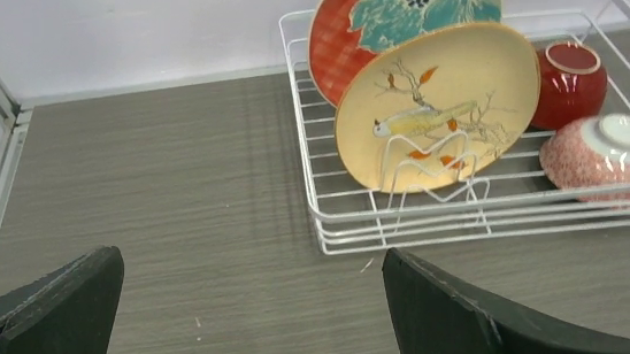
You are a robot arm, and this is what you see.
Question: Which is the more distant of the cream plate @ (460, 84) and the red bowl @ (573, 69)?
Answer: Ranking the cream plate @ (460, 84) and the red bowl @ (573, 69) by depth, the farther comes out as the red bowl.

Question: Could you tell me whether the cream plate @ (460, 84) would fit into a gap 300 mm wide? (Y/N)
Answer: Y

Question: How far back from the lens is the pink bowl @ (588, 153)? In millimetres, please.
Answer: The pink bowl @ (588, 153) sits 456 mm from the camera.

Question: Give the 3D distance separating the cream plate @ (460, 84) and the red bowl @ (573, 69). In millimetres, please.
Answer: The cream plate @ (460, 84) and the red bowl @ (573, 69) sit about 185 mm from each other.

